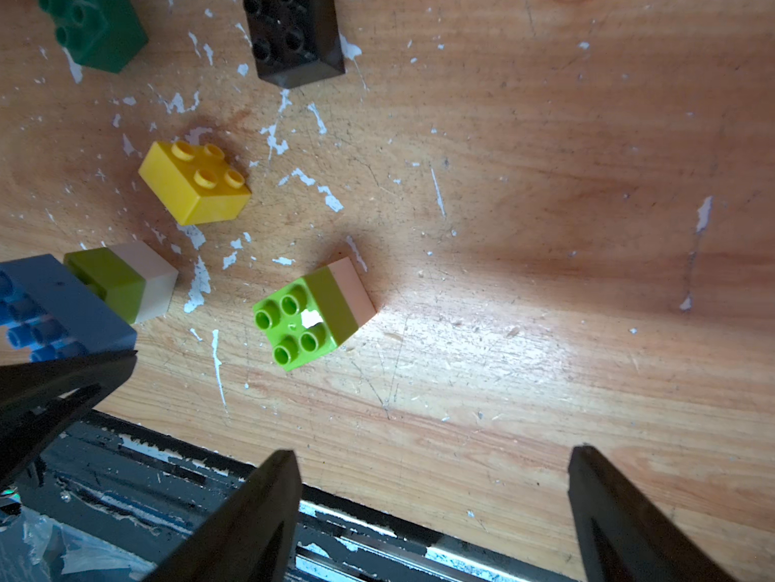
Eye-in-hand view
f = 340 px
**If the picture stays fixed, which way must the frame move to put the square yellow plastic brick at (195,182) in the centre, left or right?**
left

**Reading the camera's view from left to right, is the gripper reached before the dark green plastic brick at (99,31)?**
no

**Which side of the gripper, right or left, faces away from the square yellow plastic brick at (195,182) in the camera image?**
right

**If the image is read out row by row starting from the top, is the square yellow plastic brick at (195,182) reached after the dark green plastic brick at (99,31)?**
yes

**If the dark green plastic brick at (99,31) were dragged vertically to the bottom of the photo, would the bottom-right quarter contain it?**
no

